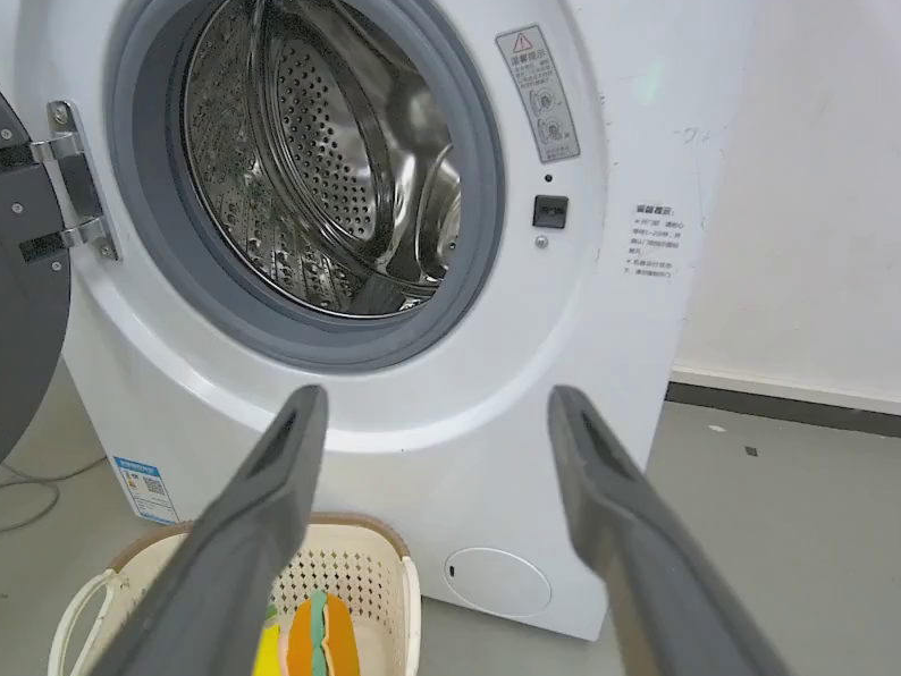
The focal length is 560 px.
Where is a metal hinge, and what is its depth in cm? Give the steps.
Location: (58, 152)
Opposite edges: (47, 112), (87, 245)
Size in pixels = sqrt((87 - 47)^2 + (245 - 112)^2) = 139 px
Actual size ≈ 11.3 cm
Depth = focal length * actual size / size in pixels = 560 * 11.3 / 139 = 45.5 cm
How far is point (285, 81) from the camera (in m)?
0.771
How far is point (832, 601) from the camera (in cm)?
64.6
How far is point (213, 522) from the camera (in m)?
0.081
